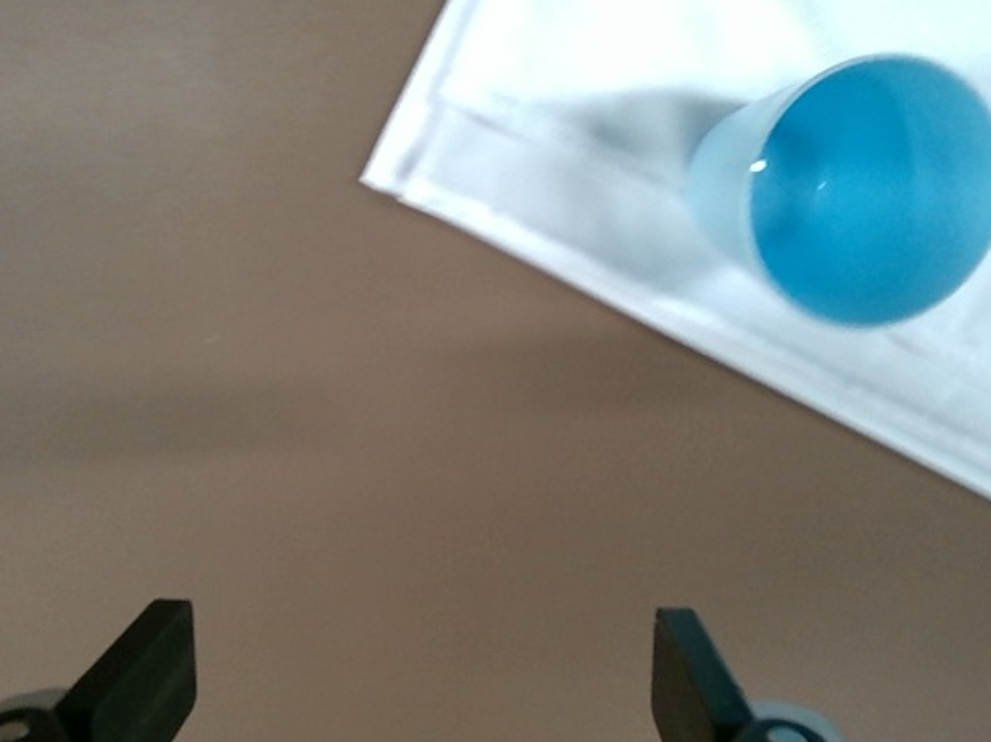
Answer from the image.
- move to the blue cup located at [872, 188] in tool frame: right by 0.15 m, up by 0.11 m and forward by 0.12 m
